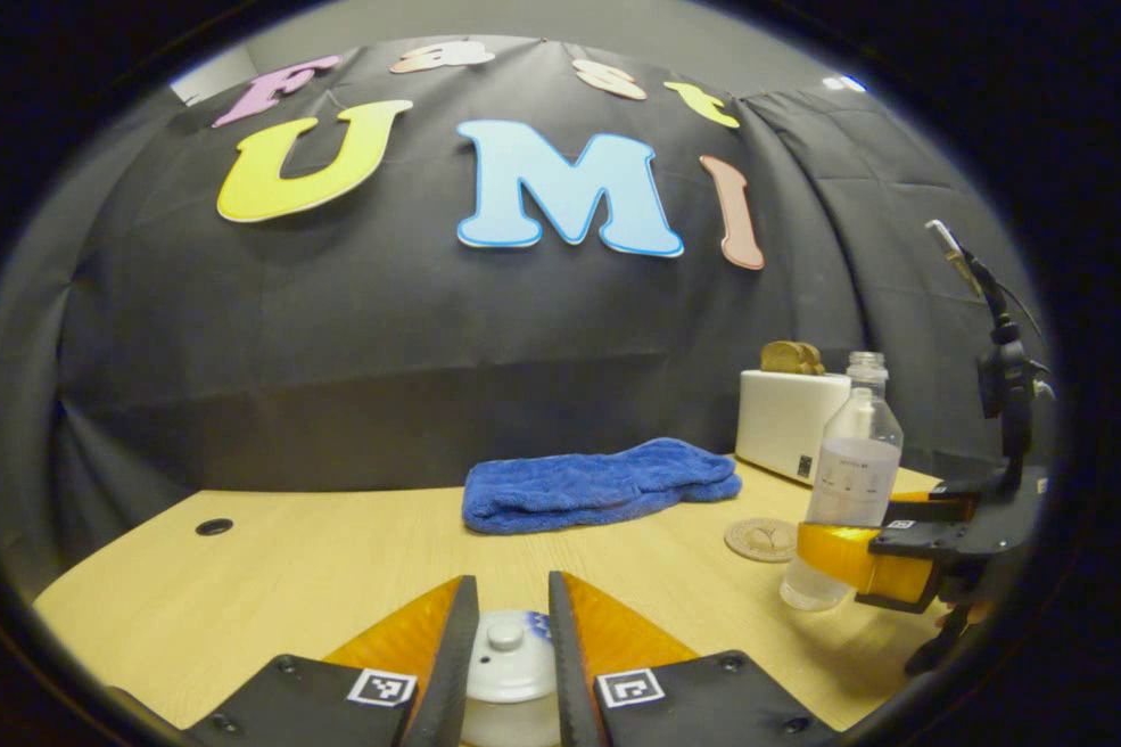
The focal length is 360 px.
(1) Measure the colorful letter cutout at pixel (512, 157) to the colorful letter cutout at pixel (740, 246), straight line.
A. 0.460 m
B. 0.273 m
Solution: A.
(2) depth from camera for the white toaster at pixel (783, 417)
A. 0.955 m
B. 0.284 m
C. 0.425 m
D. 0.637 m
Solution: C.
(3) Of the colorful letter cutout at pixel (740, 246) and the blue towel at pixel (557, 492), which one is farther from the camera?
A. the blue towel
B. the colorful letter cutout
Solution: B.
